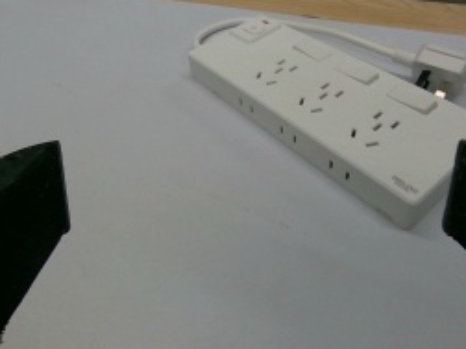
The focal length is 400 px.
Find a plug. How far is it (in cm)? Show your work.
Position in the image: (442, 65)
Endpoints: (416, 57), (464, 81)
Size in the image = √((464 - 416)² + (81 - 57)²) = 54 px
Real size ≈ 3.5 cm
Depth = focal length × real size / size in the image = 400 × 3.5 / 54 = 25.9 cm
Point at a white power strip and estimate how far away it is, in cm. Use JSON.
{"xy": [372, 128], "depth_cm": 25.0}
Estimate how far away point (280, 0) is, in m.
0.482
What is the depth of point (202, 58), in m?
0.331
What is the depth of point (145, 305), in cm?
21.2
